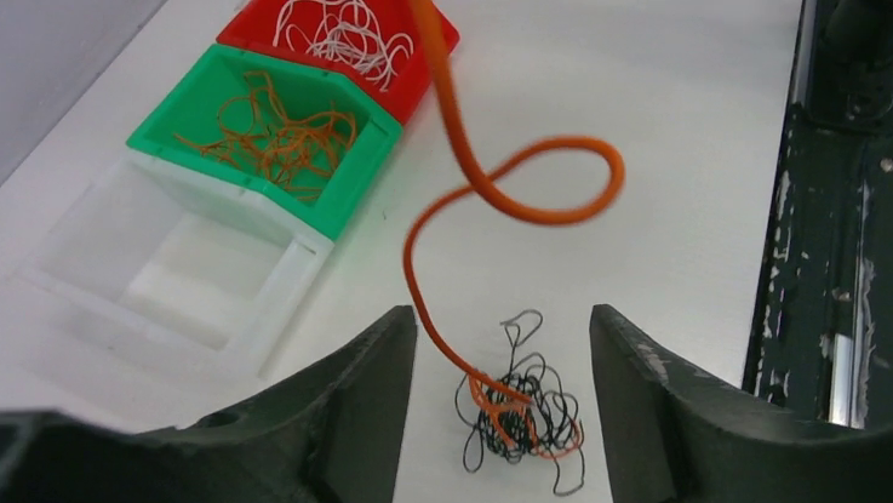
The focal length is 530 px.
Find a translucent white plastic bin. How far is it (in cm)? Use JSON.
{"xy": [173, 253], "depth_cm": 45.5}
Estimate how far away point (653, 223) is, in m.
0.425
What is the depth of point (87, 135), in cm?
53.3
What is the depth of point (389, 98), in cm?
45.5
